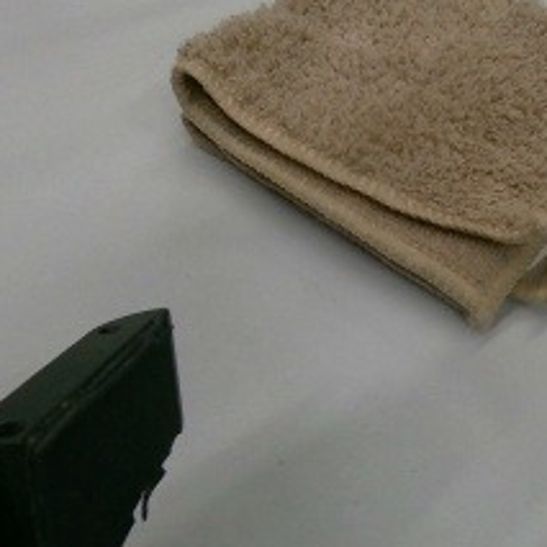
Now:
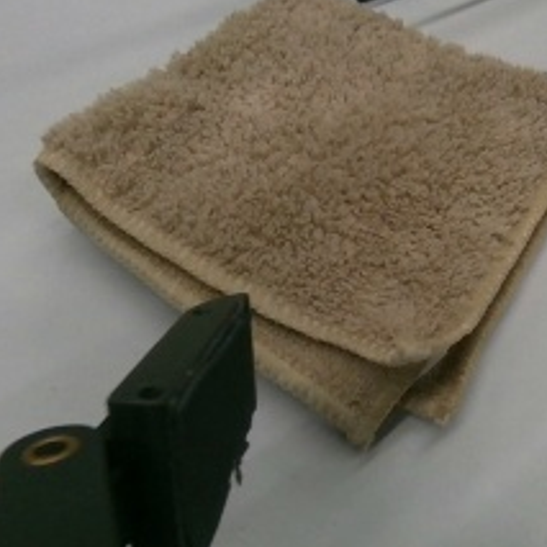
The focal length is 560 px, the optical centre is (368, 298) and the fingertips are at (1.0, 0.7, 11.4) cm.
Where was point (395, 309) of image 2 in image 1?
[508, 206]
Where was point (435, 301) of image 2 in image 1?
[546, 197]
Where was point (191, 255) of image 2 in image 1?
[317, 157]
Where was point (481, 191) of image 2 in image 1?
out of view
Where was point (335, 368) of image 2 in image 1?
[459, 252]
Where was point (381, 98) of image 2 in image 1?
[470, 40]
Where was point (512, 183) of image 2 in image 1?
out of view
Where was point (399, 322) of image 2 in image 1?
[515, 213]
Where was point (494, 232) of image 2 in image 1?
out of view
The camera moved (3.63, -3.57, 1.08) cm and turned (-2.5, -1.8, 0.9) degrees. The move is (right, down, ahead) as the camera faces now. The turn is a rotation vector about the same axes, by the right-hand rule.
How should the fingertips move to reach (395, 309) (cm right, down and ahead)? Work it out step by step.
Match in image 1: (508, 206)
Lens distortion: small
Without the rotation = (508, 206) rotated by (2.5, 1.8, -0.9) degrees = (526, 177)
Shift in y = 177 - 309 = -132 px
Pixels from centre = 177 - 298 = -121 px
Depth = (focal length · move down - pixels from centre · move ahead) / shift = (560 · (-3.57) - (-121) · 1.08) / (-132) = (-1999.2 - (-130.68)) / (-132) = -1868.52 / (-132) = 14.2 cm
Right of the camera = (x - centre x) · depth / focal length = (395 - 368) · 14.2 / 560 = 0.7 cm
Down from the camera = (y - centre y) · depth / focal length = (309 - 298) · 14.2 / 560 = 0.3 cm
From the fingertips = (right, down, depth) - fingertips = (0.7, 0.3, 14.2) - (1.0, 0.7, 11.4) = (-0.3, -0.4, 2.8) cm
Would the fingertips close on that exact spot? no
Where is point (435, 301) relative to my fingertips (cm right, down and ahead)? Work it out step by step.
Match in image 1: (546, 197)
Lens distortion: small
Without the rotation = (546, 197) rotated by (2.5, 1.8, -0.9) degrees = (565, 167)
Shift in y = 167 - 301 = -134 px
Pixels from centre = 167 - 298 = -131 px
Depth = (focal length · move down - pixels from centre · move ahead) / shift = (560 · (-3.57) - (-131) · 1.08) / (-134) = (-1999.2 - (-141.48)) / (-134) = -1857.72 / (-134) = 13.9 cm
Right of the camera = (x - centre x) · depth / focal length = (435 - 368) · 13.9 / 560 = 1.7 cm
Down from the camera = (y - centre y) · depth / focal length = (301 - 298) · 13.9 / 560 = 0.1 cm
From the fingertips = (right, down, depth) - fingertips = (1.7, 0.1, 13.9) - (1.0, 0.7, 11.4) = (0.7, -0.6, 2.5) cm
Would the fingertips close on that exact spot? no
